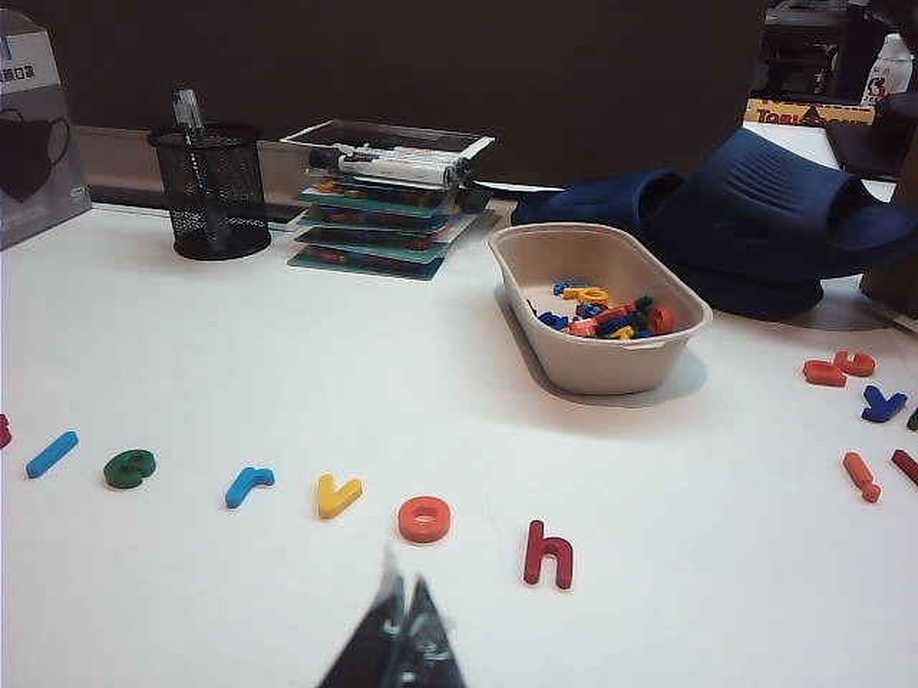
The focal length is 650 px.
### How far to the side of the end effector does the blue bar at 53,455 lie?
Maybe 208 mm to the left.

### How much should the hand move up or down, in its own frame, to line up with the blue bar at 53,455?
It's 145 mm down in the gripper's frame.

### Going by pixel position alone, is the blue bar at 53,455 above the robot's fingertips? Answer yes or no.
Yes.

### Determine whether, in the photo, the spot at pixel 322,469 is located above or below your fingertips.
In the photo, the spot at pixel 322,469 is above the fingertips.

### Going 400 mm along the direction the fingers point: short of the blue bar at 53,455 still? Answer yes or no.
No

